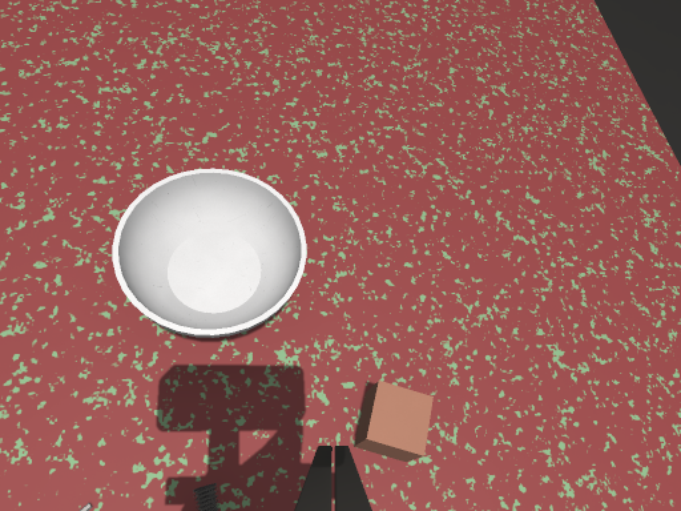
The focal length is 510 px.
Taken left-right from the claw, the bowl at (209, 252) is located 3.0 in to the left.
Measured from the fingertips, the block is 4.4 in away.
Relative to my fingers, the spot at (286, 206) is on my left.
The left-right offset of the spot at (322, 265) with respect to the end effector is 0.3 in to the left.
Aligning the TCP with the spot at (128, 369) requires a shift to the left.
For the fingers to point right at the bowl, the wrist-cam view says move up.
